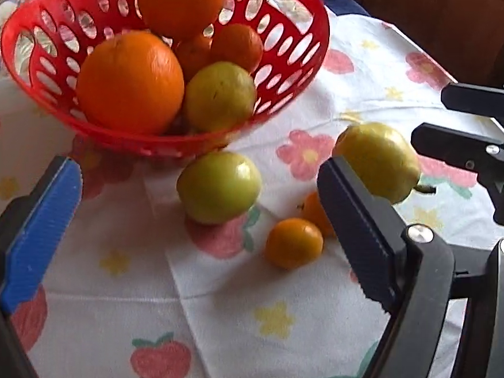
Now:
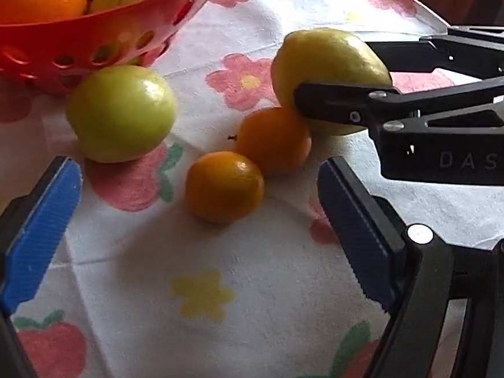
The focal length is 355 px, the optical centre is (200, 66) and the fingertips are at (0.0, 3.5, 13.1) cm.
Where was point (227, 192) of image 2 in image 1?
[297, 248]
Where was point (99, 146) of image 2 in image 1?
[205, 214]
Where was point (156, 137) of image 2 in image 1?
[247, 206]
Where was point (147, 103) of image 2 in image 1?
[243, 184]
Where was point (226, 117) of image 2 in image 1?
[293, 187]
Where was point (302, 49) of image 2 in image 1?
[359, 146]
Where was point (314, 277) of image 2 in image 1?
[351, 307]
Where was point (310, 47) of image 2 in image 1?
[365, 146]
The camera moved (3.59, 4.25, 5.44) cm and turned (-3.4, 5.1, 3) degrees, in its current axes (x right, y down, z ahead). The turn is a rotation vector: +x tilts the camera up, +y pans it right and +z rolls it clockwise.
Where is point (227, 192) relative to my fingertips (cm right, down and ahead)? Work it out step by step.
In image 1: (297, 248)
Lens distortion: too large to triangulate
Depth by eye ≈ 14.3 cm
Right of the camera ≈ 1.1 cm
Down from the camera ≈ 5.3 cm
Offset = (right, down, depth) - fingertips = (1.1, 5.3, 14.3) - (0.0, 3.5, 13.1) = (1.1, 1.8, 1.2) cm
If I closed now, would that point be between the fingertips? no
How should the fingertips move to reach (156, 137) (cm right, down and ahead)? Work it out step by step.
In image 1: (247, 206)
Lens distortion: too large to triangulate
Depth by eye ≈ 16.7 cm
Right of the camera = (x - centre x) * depth / focal length = (156 - 200) * 16.7 / 355 = -2.1 cm
Down from the camera = (y - centre y) * depth / focal length = (137 - 66) * 16.7 / 355 = 3.3 cm
Offset = (right, down, depth) - fingertips = (-2.1, 3.3, 16.7) - (0.0, 3.5, 13.1) = (-2.1, -0.2, 3.6) cm
If I closed now, would that point be between the fingertips? no
